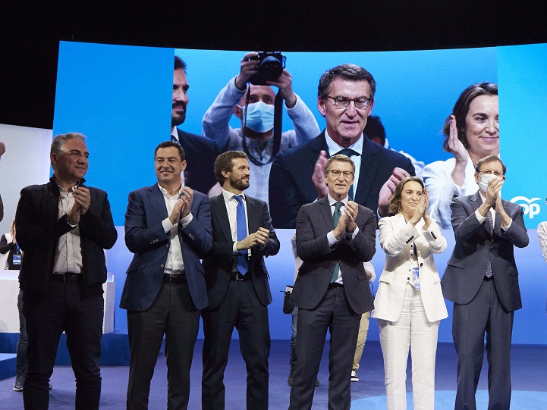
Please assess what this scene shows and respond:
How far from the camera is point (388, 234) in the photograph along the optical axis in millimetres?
3562

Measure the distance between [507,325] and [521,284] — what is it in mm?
5429

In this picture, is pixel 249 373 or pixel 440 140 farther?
pixel 440 140

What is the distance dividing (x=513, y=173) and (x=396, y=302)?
16.6 ft

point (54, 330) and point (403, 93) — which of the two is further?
point (403, 93)

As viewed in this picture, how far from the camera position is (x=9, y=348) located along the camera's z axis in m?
7.19

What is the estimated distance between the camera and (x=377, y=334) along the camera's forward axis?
903 cm

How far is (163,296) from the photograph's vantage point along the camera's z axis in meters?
3.33

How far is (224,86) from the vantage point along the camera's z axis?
340 inches

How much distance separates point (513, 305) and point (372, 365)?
12.5 feet

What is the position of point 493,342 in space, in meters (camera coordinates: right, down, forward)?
(1.46, 0.91, 3.55)

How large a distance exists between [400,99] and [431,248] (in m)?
5.20

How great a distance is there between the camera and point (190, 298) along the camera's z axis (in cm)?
333

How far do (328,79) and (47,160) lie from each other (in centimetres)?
491

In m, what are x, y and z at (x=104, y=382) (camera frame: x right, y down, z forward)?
(-1.73, 1.84, 5.92)

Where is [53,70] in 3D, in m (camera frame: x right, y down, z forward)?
(-3.52, -2.16, 9.60)

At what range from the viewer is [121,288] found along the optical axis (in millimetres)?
9055

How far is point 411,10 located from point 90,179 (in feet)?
17.7

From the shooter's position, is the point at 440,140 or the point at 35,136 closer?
the point at 440,140

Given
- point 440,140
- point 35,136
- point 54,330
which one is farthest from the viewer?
point 35,136

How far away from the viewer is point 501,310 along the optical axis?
3.57 metres

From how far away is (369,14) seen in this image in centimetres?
860

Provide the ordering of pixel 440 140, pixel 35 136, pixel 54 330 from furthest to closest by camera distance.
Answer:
1. pixel 35 136
2. pixel 440 140
3. pixel 54 330
